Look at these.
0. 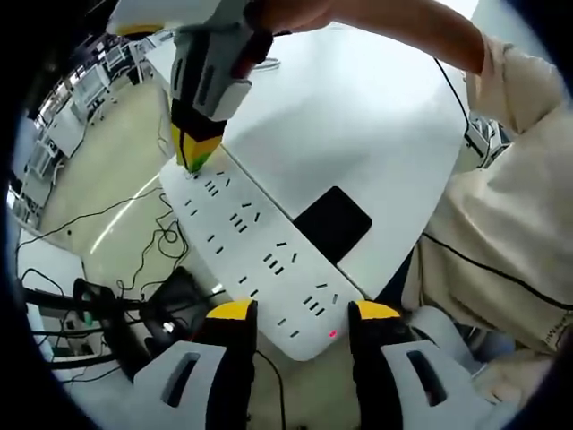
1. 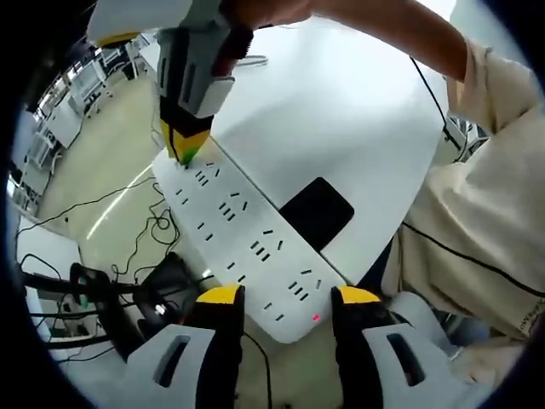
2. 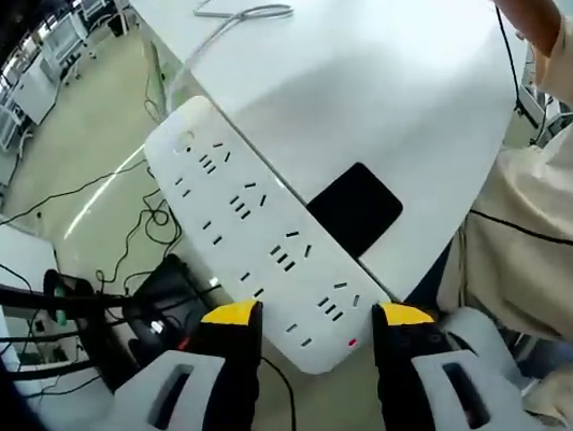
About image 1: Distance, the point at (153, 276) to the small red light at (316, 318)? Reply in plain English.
Close to 961 mm.
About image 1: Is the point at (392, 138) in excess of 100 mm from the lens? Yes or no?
yes
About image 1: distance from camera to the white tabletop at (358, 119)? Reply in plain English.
Roughly 211 mm.
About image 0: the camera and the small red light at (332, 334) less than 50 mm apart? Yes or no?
no
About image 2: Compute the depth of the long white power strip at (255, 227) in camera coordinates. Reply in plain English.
I'd say 139 mm.
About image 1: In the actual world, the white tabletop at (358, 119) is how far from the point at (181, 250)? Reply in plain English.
960 mm
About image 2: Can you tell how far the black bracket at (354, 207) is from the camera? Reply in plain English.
It's roughly 151 mm from the lens.
